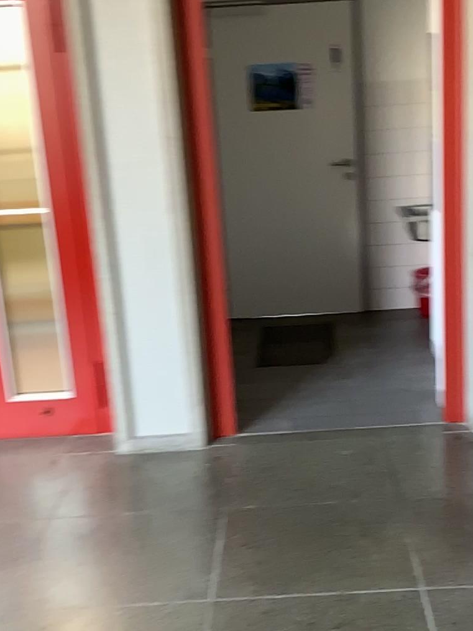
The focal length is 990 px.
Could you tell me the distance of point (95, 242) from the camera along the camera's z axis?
4383 mm

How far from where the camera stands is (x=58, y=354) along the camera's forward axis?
4.67 metres

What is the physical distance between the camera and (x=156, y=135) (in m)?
4.13

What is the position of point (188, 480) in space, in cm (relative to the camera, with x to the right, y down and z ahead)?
(-20, 68, 410)

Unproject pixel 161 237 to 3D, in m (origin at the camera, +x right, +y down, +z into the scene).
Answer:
(-0.32, -0.33, 4.23)

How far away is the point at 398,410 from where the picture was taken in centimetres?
481

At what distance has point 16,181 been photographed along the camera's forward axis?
448 cm

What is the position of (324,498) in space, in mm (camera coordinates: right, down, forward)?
(341, 713, 3821)

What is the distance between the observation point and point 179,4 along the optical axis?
4.18 metres

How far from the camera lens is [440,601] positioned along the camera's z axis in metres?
2.99

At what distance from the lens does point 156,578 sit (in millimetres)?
3293

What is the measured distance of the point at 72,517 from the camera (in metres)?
3.83
